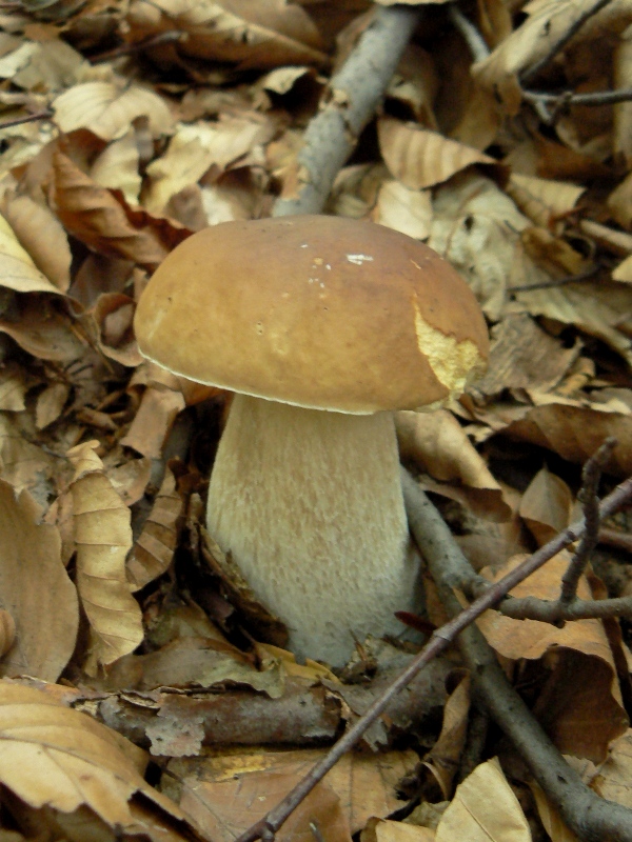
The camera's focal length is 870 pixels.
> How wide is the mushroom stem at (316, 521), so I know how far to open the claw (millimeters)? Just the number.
52
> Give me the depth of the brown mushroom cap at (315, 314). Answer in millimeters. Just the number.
202
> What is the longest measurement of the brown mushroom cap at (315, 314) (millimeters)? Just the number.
83
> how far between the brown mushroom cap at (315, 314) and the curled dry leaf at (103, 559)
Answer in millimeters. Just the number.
87
